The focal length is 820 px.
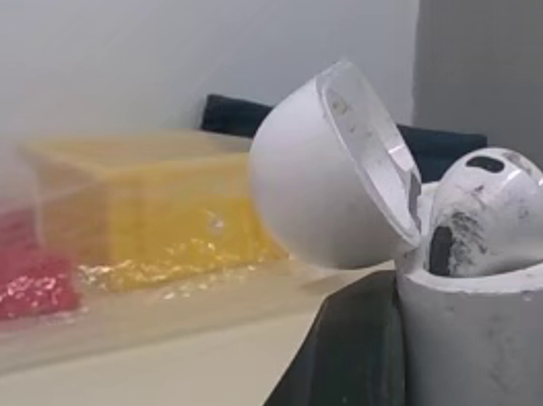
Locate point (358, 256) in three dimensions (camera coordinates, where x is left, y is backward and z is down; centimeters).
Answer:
(-0.9, -8.5, 0.6)

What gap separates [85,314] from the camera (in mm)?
454

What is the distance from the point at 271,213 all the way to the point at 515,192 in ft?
0.084

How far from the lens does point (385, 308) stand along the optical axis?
82 millimetres

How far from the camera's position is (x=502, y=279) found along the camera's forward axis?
7.9cm

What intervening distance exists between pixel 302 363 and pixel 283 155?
2.1 cm

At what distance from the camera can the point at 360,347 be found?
7.7 cm

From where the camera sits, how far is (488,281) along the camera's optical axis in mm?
78

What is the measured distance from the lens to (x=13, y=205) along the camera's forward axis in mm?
515

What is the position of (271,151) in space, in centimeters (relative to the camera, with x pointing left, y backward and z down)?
(0.0, -8.5, -0.5)

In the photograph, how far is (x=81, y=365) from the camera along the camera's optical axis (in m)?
0.396

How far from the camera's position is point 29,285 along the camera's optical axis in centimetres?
46.7

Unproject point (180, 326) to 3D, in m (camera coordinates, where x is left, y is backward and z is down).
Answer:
(0.047, -0.446, 0.067)

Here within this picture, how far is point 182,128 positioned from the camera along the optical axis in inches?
31.12
